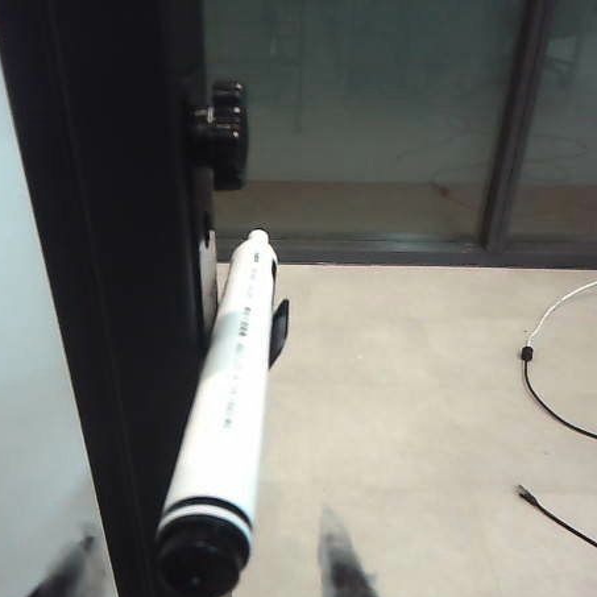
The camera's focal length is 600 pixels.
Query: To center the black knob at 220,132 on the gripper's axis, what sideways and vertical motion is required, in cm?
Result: You'd move 0.1 centimetres to the left and 5.1 centimetres up.
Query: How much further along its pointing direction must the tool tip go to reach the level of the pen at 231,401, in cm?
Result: Around 3.1 centimetres to go.
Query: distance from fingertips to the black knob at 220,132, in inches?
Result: I'd put it at 3.0 inches.
